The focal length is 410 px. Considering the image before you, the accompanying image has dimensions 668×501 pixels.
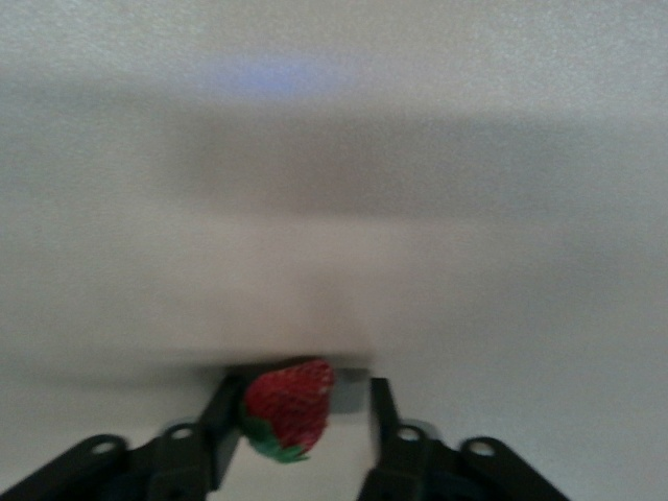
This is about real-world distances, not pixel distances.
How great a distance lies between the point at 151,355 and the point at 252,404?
4.2cm

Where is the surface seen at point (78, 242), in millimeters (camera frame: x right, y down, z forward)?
(-82, -3, 127)

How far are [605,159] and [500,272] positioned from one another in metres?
0.051

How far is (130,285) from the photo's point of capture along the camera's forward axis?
134 mm

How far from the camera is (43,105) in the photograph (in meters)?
0.112

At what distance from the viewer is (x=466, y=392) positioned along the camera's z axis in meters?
0.166

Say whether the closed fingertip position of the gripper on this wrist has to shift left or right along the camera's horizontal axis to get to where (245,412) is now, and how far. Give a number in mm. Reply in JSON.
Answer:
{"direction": "left", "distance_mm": 20}

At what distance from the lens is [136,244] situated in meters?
0.129

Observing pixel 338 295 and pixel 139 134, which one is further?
pixel 338 295

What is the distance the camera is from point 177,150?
4.71 inches

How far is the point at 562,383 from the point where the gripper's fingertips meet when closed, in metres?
0.106

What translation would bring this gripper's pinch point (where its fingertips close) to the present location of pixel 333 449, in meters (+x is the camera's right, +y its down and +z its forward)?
(0.009, 0.024, 0.006)

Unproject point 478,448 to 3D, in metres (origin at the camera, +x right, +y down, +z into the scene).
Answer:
(0.038, 0.052, 0.106)

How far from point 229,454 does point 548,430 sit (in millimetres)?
138

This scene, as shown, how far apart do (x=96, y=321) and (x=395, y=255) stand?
4.14 inches

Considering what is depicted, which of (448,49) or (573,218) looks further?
(573,218)

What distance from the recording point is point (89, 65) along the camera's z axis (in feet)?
0.357

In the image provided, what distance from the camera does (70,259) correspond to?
0.129 m

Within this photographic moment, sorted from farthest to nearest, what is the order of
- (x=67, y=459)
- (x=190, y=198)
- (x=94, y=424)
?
(x=94, y=424), (x=190, y=198), (x=67, y=459)

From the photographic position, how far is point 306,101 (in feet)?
0.386

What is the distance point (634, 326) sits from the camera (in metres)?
0.161

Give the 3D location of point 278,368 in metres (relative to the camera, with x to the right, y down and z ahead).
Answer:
(-0.022, 0.044, 0.152)

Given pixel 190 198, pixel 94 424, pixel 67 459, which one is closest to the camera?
pixel 67 459

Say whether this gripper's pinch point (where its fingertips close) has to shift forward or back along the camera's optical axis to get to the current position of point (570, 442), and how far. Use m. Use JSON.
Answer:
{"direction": "forward", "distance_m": 0.019}

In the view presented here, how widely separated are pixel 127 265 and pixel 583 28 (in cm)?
15.8

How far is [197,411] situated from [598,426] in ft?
0.575

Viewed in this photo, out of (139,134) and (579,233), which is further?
(579,233)
